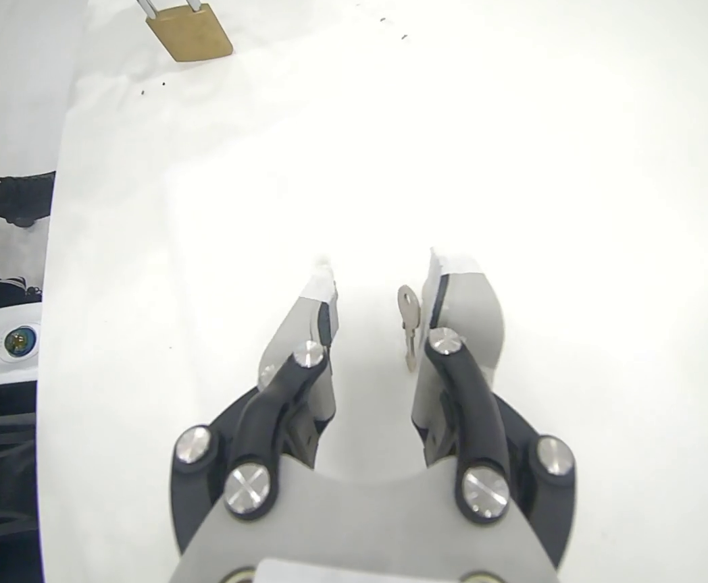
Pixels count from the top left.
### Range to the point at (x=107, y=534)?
14.8 centimeters

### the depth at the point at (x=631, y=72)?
16.2 centimeters

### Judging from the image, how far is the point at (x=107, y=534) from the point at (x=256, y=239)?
15.8 centimeters

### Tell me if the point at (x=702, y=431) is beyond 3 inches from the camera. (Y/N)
Y

